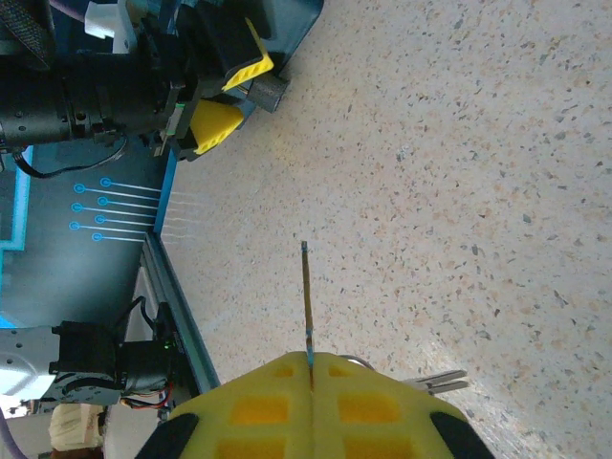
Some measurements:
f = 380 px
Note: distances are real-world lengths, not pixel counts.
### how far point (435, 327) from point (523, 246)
5.9 cm

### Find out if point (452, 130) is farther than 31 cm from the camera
no

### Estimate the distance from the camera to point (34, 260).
66.4 cm

